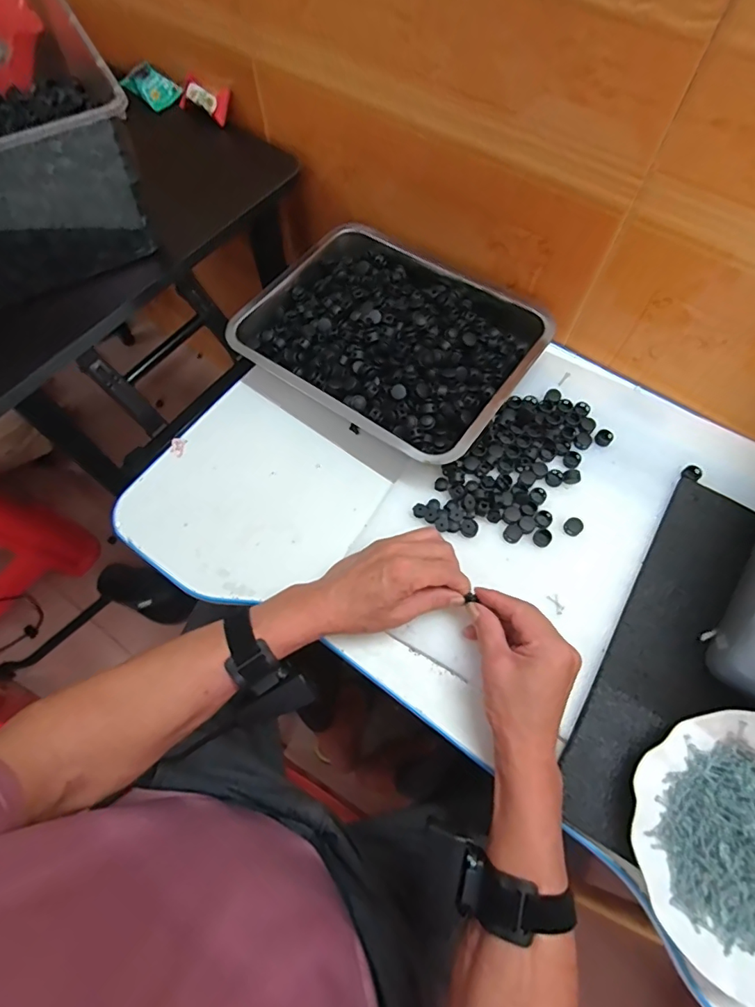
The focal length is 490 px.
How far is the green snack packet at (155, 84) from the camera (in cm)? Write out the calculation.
Endpoints: (130, 71), (175, 104)
Real size ≈ 7.4 cm
Size in pixels = sqrt((175 - 130)^2 + (104 - 71)^2) = 56 px
Distance from the camera = focal length * real size / size in pixels = 490 * 7.4 / 56 = 64.8 cm
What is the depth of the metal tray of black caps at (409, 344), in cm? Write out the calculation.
Endpoints: (278, 278), (506, 400)
Real size ≈ 29.9 cm
Size in pixels = sqrt((506 - 278)^2 + (400 - 278)^2) = 259 px
Distance from the camera = focal length * real size / size in pixels = 490 * 29.9 / 259 = 56.6 cm
